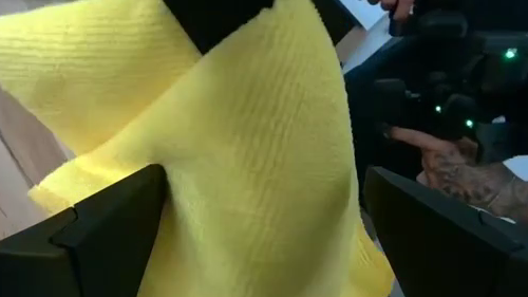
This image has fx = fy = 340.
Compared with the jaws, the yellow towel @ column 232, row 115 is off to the left.
